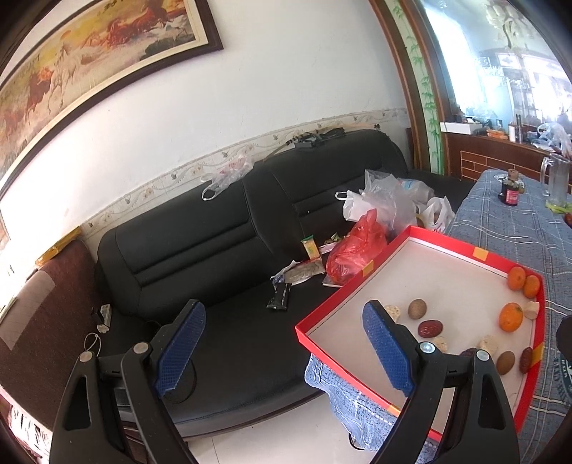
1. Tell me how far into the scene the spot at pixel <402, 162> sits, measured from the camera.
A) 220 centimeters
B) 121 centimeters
B
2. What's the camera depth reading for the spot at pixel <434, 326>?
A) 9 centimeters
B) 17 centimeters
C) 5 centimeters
B
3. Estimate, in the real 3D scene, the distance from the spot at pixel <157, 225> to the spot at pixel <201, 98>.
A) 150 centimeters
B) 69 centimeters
B
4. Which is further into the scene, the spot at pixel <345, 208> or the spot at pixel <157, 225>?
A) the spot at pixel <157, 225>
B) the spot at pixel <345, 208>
B
